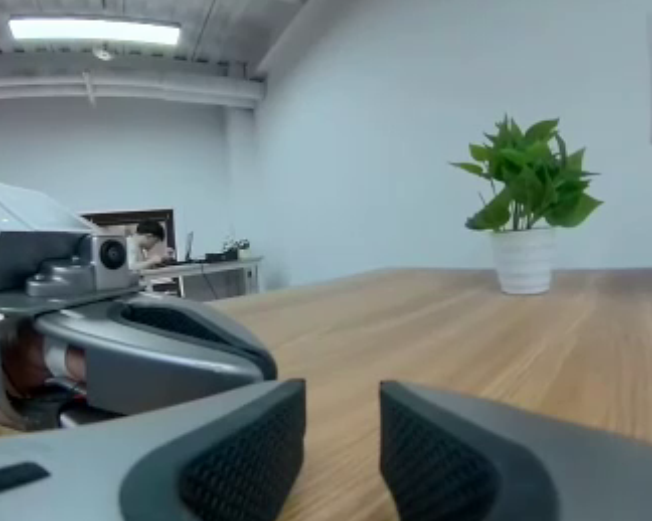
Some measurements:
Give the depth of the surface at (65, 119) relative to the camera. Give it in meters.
2.15 meters
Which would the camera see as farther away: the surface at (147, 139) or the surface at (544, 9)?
the surface at (147, 139)
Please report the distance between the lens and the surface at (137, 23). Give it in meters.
1.40 meters
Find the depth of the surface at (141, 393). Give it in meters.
0.10 meters
